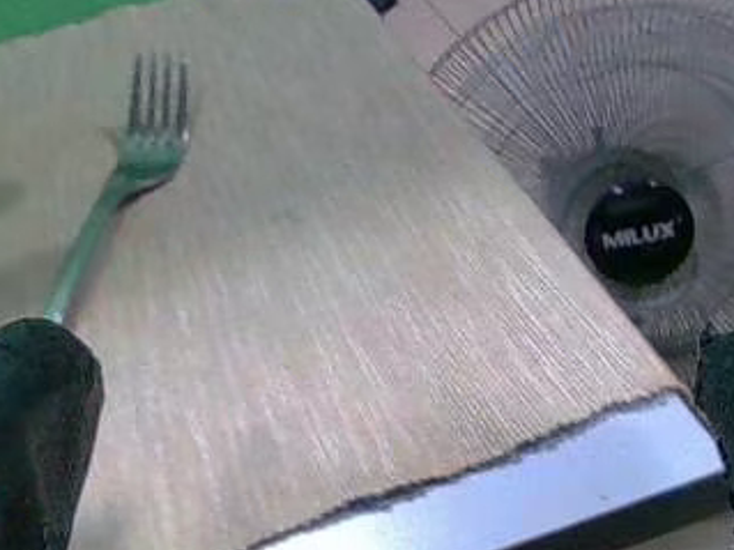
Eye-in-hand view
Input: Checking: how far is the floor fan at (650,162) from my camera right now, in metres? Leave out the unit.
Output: 0.771
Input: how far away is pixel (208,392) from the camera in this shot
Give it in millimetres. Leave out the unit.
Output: 237
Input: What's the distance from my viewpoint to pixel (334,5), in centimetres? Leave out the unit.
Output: 39.4
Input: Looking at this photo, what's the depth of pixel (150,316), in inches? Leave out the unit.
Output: 10.3
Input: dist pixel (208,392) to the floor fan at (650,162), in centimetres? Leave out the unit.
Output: 61.2
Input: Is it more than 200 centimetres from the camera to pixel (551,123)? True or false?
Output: False
